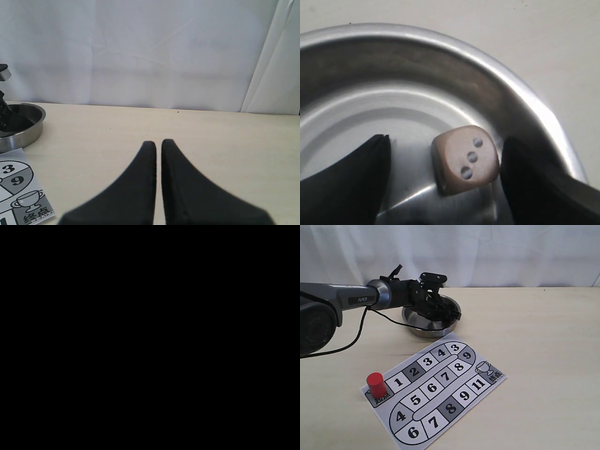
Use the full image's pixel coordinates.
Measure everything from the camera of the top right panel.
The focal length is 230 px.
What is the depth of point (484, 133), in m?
0.12
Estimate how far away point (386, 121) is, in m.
0.15
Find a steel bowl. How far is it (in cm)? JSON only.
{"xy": [525, 98], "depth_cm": 11.7}
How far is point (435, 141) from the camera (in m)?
0.12
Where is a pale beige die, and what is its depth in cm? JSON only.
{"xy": [466, 159], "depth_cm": 11.0}
